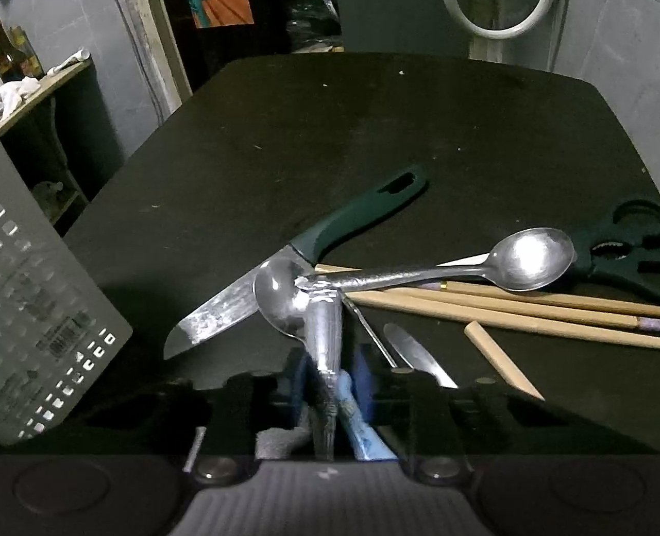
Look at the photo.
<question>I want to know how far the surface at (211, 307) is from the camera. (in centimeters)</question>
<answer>roughly 20.5 centimeters</answer>
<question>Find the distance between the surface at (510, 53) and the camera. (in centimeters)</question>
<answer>roughly 54.9 centimeters</answer>
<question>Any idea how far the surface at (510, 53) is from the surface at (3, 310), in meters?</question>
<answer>roughly 0.749 meters</answer>
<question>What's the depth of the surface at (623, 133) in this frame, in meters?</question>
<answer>roughly 0.271 meters</answer>
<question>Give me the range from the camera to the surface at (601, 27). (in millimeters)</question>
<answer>roughly 297 millimeters</answer>
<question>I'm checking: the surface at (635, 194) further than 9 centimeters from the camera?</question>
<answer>yes</answer>
